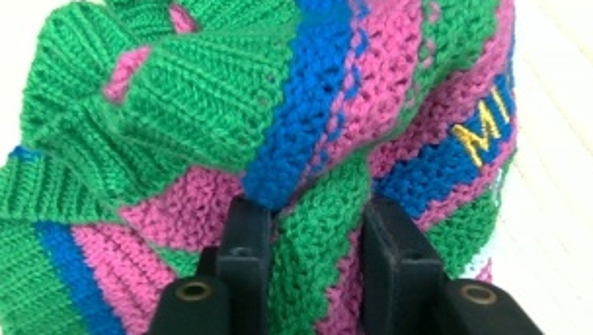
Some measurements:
the striped knit cloth seen at 344,86 camera range ... 3.0 in
depth at point 513,256 ... 4.6 in
point 10,154 distance to camera ... 3.7 in
depth reading for point 402,45 ... 3.0 in
point 412,53 depth (from camera) ... 3.0 in
sensor-to-point 90,193 distance ... 3.7 in
distance from point 10,154 to the striped knit cloth seen at 344,86 ... 3.0 in
